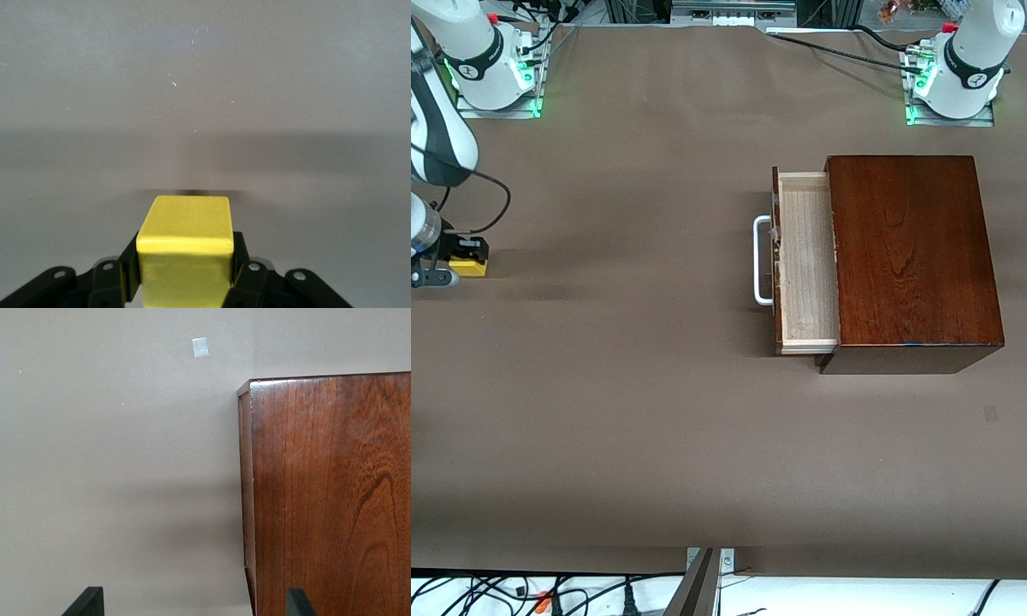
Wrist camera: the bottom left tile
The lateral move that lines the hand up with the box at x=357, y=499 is 7.1 in to the right.
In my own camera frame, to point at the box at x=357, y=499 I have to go up.
